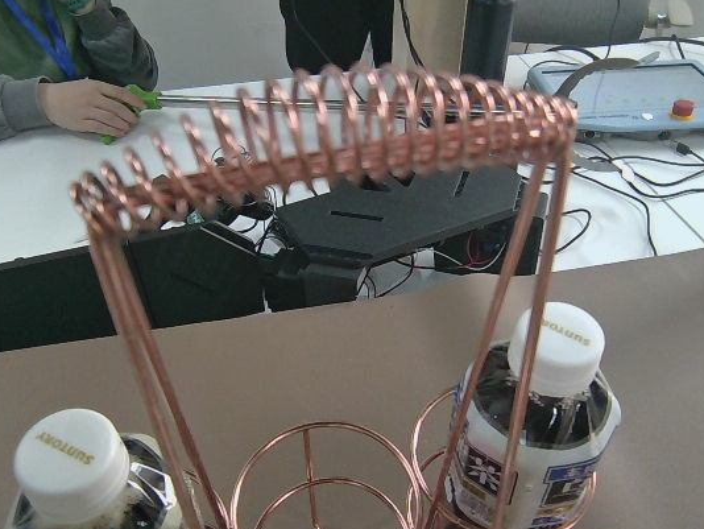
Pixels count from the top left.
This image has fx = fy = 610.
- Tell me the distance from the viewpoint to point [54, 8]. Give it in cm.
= 118.6
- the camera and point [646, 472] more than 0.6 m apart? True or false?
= False
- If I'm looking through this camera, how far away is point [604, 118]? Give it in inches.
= 36.4
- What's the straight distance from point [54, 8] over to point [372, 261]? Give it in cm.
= 100.0
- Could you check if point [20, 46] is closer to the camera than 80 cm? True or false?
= False
